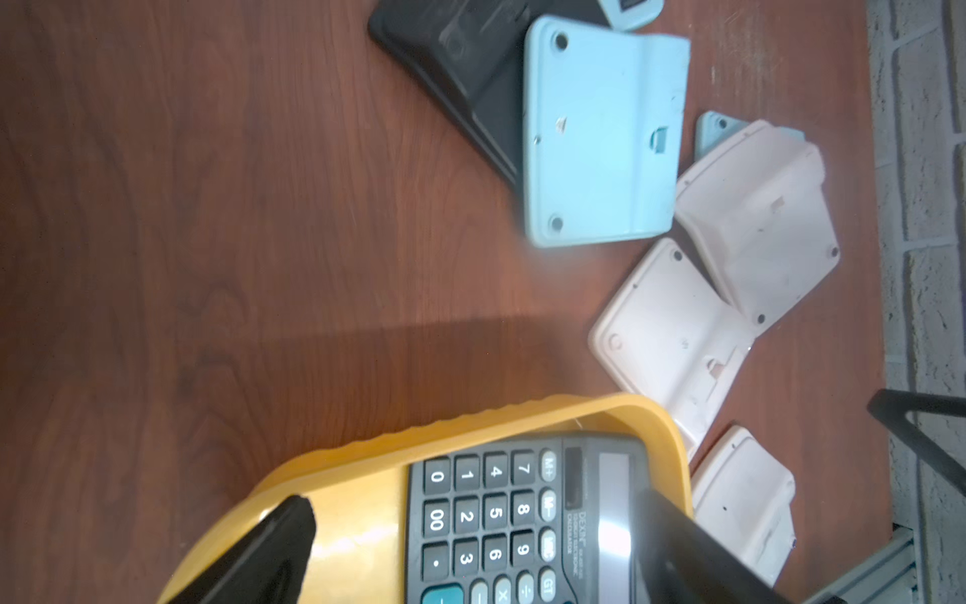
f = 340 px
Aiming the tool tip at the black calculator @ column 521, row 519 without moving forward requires 2.6 cm right and 9.8 cm down.
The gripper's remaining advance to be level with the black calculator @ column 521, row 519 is 6.0 cm.
